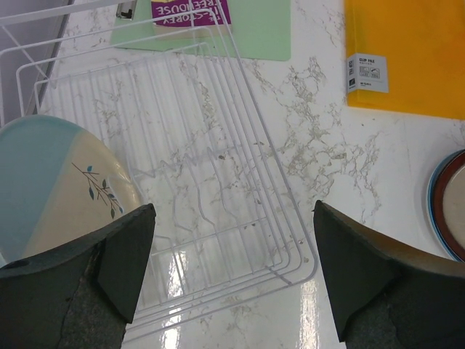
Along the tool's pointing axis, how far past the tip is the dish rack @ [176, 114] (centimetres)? 27.8
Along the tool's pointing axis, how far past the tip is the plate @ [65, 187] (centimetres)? 9.0
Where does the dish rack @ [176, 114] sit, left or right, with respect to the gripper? left
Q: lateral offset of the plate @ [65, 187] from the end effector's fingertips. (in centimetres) left by 16.9
